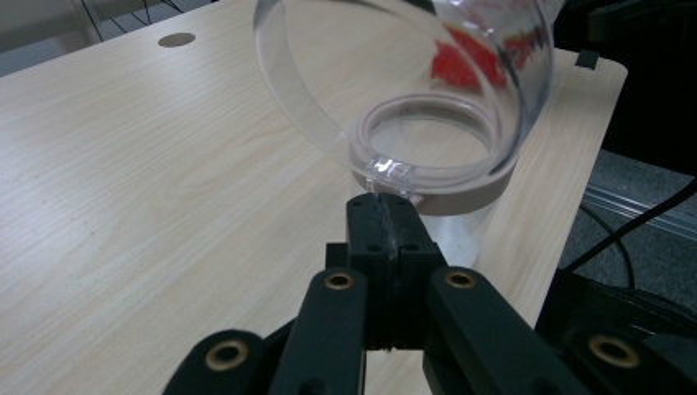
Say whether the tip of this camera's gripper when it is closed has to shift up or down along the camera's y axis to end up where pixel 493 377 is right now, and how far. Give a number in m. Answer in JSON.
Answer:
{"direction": "down", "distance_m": 0.017}

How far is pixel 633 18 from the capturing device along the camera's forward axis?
285 mm

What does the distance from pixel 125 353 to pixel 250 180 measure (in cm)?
14.0

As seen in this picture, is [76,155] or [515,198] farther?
[76,155]

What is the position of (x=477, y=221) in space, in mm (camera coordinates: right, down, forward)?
(60, 11, 167)

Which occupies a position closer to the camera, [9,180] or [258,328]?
[258,328]

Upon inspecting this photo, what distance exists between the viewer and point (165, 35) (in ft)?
1.577

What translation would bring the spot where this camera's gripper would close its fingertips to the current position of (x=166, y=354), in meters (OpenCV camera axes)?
(-0.106, 0.075, 0.074)

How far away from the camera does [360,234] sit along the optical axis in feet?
0.294

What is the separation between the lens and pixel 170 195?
27.0cm

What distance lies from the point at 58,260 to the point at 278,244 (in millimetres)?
141

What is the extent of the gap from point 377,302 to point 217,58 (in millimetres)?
431

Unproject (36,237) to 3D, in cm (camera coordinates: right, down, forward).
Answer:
(-21.2, 2.7, 24.1)

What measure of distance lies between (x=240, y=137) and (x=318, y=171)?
86 mm

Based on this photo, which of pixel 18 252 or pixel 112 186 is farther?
pixel 112 186

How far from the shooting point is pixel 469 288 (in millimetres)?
69

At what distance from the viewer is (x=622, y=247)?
0.991 m

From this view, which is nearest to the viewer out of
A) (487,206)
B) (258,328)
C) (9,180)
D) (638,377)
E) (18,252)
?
(638,377)

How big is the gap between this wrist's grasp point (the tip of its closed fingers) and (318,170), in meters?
0.180

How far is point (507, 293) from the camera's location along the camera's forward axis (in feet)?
0.695

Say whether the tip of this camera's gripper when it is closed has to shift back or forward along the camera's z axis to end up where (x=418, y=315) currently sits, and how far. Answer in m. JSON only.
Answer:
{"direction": "back", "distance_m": 0.032}

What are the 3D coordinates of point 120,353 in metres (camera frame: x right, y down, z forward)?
(-0.121, 0.082, 0.188)

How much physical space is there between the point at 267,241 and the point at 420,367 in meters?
0.122

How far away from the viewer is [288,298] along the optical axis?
21.0 cm

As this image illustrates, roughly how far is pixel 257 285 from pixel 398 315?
152mm

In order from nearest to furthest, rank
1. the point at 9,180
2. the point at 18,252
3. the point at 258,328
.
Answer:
the point at 258,328
the point at 18,252
the point at 9,180

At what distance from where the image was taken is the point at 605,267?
965 mm
